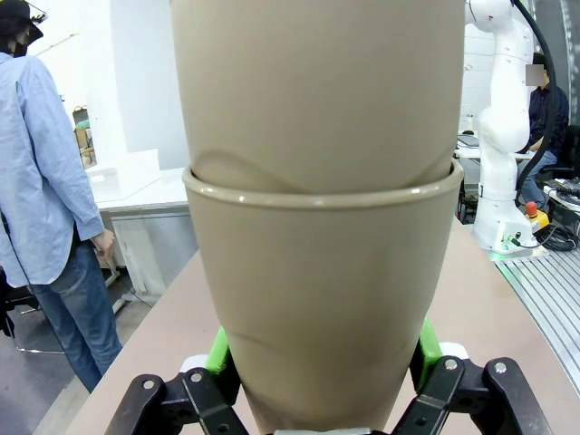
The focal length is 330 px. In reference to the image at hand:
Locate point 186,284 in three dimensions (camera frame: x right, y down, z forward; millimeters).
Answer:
(-195, 114, 583)

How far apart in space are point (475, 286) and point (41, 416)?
77.93 inches

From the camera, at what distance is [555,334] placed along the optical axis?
0.485 metres

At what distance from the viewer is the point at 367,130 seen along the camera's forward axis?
5.6cm

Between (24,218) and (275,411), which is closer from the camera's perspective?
(275,411)

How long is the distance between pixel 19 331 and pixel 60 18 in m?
2.735

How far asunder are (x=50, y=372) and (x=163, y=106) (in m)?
1.959

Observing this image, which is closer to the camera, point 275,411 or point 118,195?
point 275,411

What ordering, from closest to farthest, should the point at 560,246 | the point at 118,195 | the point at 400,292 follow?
the point at 400,292, the point at 560,246, the point at 118,195

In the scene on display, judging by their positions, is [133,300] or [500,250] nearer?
[500,250]

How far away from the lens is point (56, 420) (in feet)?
3.745

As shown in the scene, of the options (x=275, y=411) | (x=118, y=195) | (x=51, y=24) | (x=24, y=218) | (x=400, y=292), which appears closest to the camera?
(x=400, y=292)

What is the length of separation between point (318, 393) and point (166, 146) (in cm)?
238.7

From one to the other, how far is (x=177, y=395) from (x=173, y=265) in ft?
8.357

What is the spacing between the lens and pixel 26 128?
2.002ft

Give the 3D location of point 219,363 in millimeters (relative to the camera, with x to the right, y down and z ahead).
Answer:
(-24, 48, 103)

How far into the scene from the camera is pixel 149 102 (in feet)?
6.429

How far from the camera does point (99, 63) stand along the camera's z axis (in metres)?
1.530

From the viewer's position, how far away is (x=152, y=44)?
6.300 feet

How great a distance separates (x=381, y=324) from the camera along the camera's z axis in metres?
0.076

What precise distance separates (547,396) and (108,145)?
83.85 inches

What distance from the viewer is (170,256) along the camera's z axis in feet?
7.971

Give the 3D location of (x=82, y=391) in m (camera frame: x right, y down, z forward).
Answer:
(-1.140, 0.916, 1.363)
